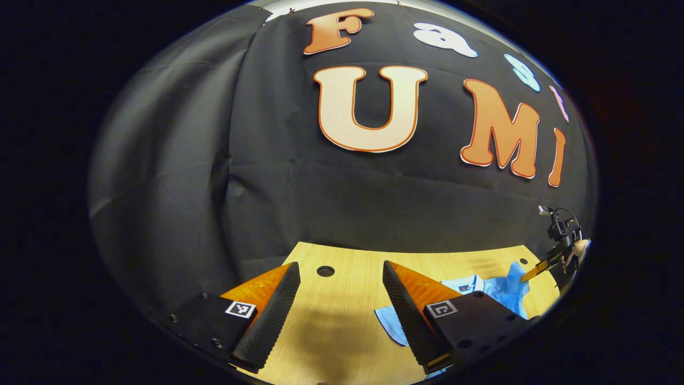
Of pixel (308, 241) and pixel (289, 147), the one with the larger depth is pixel (308, 241).
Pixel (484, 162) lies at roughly 0.364 m from the camera.
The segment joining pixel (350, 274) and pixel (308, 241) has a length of 0.225 m.
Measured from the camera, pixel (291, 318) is 0.296 m away.
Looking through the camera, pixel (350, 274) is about 0.485 m away.
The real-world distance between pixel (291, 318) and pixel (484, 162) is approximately 0.707 m.
